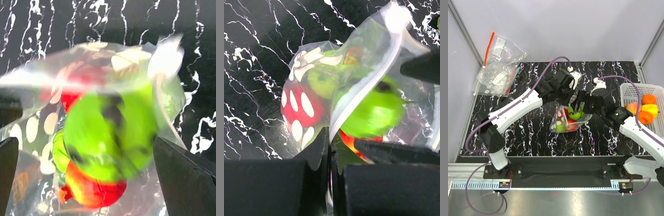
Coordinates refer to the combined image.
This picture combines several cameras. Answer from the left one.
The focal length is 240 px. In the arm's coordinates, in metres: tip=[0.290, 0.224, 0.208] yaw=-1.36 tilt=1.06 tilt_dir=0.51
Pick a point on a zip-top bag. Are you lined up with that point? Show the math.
Zip-top bag: at (33, 129)
Where the gripper would land if lowered vertically: (105, 143)
Offset right in the picture ~ -0.204 m
Offset up in the picture ~ 0.021 m
Picture right, in the arm's axes = (cos(yaw), sin(yaw)) = (cos(-1.36), sin(-1.36)) = (0.209, -0.978)
Picture up, in the arm's axes = (-sin(yaw), cos(yaw)) = (0.978, 0.209)
Move = offset right * picture right + offset up * picture up = -0.204 * (0.209, -0.978) + 0.021 * (0.978, 0.209) = (-0.022, 0.204) m
New position = tip + move = (0.290, 0.224) + (-0.022, 0.204) = (0.268, 0.428) m
Length of the move = sqrt((-0.022)**2 + 0.204**2) = 0.205 m
Lined up (within 0.02 m)? 0.205 >= 0.02, so no
